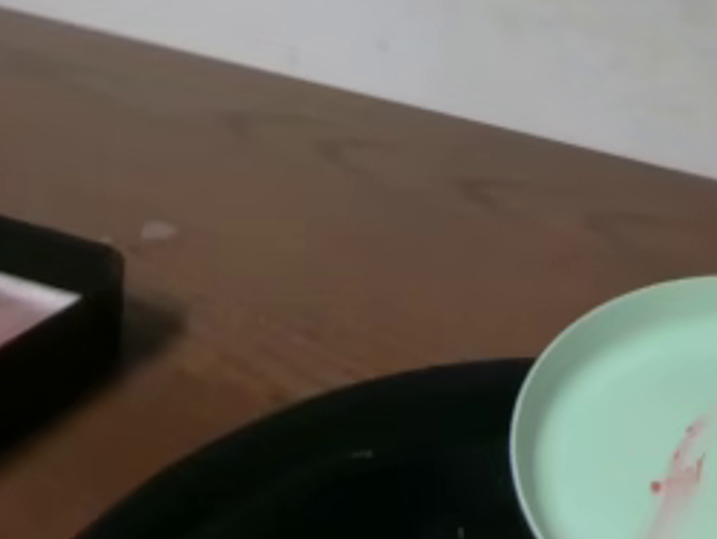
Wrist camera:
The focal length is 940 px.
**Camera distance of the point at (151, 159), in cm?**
63.1 cm.

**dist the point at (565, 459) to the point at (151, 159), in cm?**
~38.3 cm

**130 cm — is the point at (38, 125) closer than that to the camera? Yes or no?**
Yes

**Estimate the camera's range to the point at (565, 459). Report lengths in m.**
That's 0.342 m.

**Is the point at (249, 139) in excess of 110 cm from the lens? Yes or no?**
No

